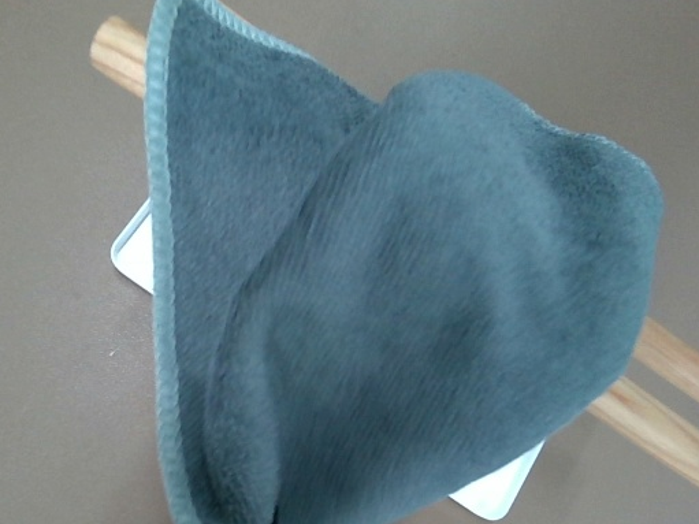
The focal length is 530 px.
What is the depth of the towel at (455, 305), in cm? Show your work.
True size ≈ 13.2 cm
Opposite edges: (155, 318), (647, 297)
Apparent size = √((647 − 155)² + (318 − 297)²) = 492 px
Distance = focal length × true size / apparent size = 530 × 13.2 / 492 = 14.2 cm
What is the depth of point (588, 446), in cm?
28.8
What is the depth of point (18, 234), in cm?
25.5
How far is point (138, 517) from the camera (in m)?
0.247
